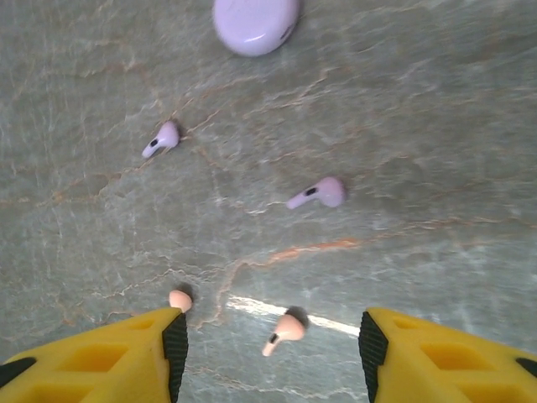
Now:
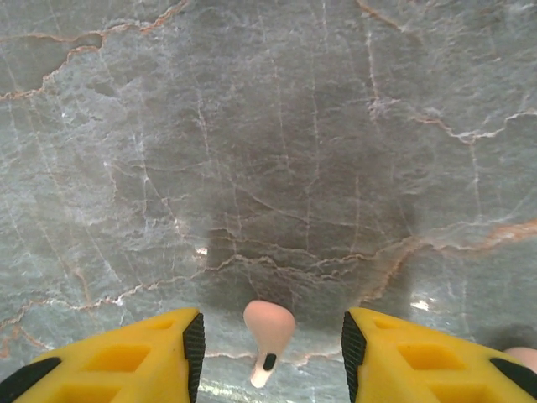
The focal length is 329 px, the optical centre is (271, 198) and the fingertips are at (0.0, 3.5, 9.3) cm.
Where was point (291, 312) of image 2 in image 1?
[191, 297]
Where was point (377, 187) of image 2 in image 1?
[222, 236]
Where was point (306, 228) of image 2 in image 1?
[196, 255]
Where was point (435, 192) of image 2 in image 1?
[244, 238]
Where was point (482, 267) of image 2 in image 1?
[268, 274]
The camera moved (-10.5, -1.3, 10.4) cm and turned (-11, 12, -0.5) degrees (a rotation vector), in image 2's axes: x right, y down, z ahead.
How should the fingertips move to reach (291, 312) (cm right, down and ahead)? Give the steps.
Match in image 1: (191, 297)
Lens distortion: small
Corrected for the turn = (191, 297) rotated by (11, -12, 0.5) degrees = (117, 235)
Parallax in x = 117 - 291 = -174 px
Pixels from centre = 117 - 271 = -154 px
Depth = (focal length * move right - pixels from centre * move ahead) / parallax = (329 * (-10.5) - (-154) * 10.4) / (-174) = (-3454.5 - (-1601.6)) / (-174) = -1852.9 / (-174) = 10.6 cm
Right of the camera = (x - centre x) * depth / focal length = (291 - 271) * 10.6 / 329 = 0.6 cm
Down from the camera = (y - centre y) * depth / focal length = (312 - 198) * 10.6 / 329 = 3.7 cm
Offset = (right, down, depth) - fingertips = (0.6, 3.7, 10.6) - (0.0, 3.5, 9.3) = (0.6, 0.2, 1.3) cm
If I closed now, would that point be between the fingertips? maybe
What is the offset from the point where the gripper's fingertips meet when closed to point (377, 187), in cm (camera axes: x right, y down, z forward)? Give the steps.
Match in image 1: (222, 236)
Lens distortion: small
Corrected for the turn = (222, 236) rotated by (11, -12, 0.5) degrees = (148, 172)
Parallax in x = 148 - 377 = -229 px
Pixels from centre = 148 - 271 = -123 px
Depth = (focal length * move right - pixels from centre * move ahead) / parallax = (329 * (-10.5) - (-123) * 10.4) / (-229) = (-3454.5 - (-1279.2)) / (-229) = -2175.3 / (-229) = 9.5 cm
Right of the camera = (x - centre x) * depth / focal length = (377 - 271) * 9.5 / 329 = 3.1 cm
Down from the camera = (y - centre y) * depth / focal length = (187 - 198) * 9.5 / 329 = -0.3 cm
Offset = (right, down, depth) - fingertips = (3.1, -0.3, 9.5) - (0.0, 3.5, 9.3) = (3.1, -3.8, 0.2) cm
If I closed now, would that point be between the fingertips? no
